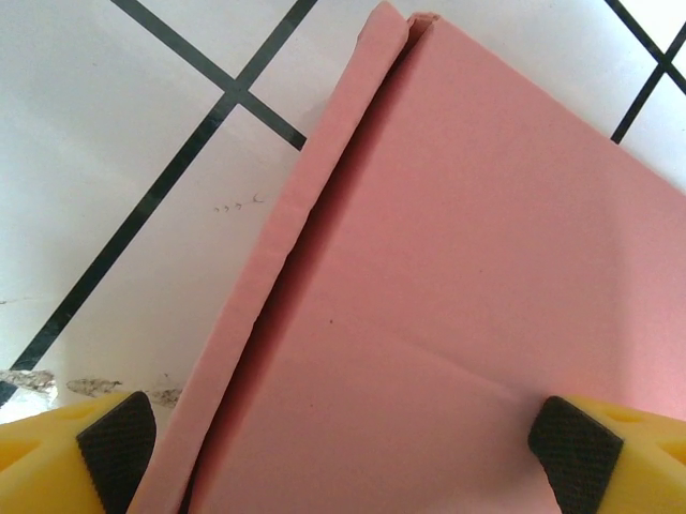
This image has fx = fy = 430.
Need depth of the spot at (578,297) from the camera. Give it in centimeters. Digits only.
8.9
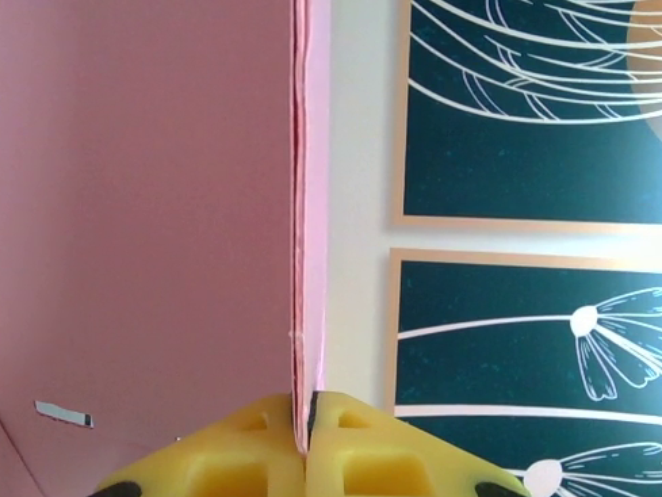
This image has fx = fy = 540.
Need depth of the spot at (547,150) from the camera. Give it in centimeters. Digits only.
50.4
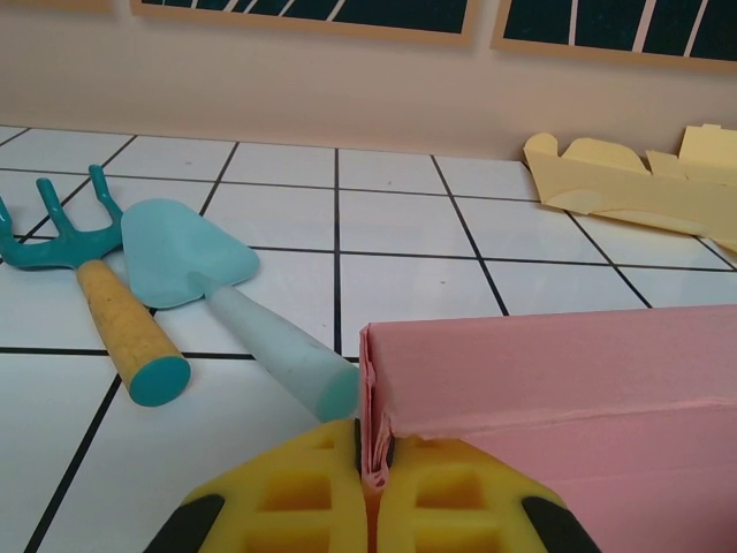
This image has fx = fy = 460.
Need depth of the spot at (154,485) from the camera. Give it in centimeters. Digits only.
16.6
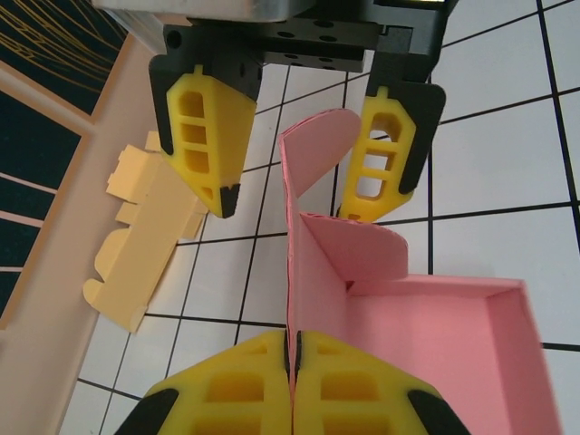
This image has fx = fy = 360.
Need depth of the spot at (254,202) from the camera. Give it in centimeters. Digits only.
45.3
